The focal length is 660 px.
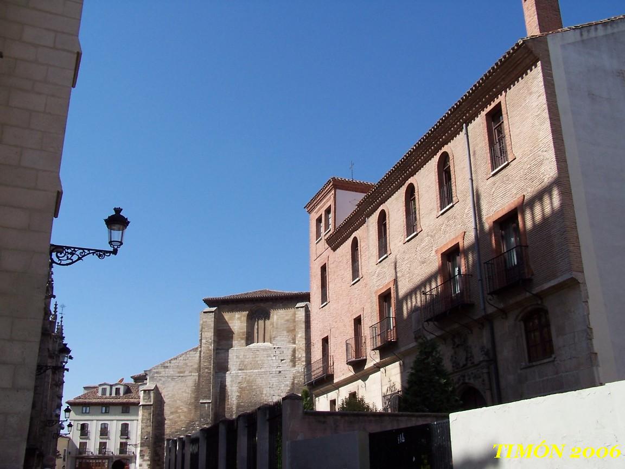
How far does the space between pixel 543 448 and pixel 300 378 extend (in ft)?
129

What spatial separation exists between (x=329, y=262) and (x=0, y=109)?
2089 centimetres

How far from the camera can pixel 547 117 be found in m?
15.7

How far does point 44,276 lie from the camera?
353 inches

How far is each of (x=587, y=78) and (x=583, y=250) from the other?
4.83 metres

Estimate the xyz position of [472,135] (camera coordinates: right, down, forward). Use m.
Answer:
(4.56, -2.82, 18.91)

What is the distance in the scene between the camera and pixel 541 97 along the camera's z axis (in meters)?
16.0

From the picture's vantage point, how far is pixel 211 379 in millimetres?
45781

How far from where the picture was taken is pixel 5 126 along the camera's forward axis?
30.5 ft

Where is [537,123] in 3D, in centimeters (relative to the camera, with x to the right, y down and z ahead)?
(544, -269, 1605)

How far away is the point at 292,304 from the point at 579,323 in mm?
34117

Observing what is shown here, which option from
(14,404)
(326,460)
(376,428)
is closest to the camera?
(14,404)

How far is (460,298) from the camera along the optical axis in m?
18.0

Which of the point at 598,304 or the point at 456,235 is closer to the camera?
the point at 598,304

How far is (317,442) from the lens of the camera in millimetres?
11906

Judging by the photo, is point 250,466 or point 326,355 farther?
point 326,355

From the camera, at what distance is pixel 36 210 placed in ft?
29.8

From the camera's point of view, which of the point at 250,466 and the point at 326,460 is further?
the point at 250,466

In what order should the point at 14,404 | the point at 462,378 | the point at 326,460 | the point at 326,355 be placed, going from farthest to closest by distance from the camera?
the point at 326,355 > the point at 462,378 > the point at 326,460 > the point at 14,404

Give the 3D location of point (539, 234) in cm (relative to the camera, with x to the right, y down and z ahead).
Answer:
(529, 1, 1549)

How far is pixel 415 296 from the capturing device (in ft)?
69.2

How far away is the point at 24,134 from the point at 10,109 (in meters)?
0.43

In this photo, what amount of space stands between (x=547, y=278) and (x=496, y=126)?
497 centimetres
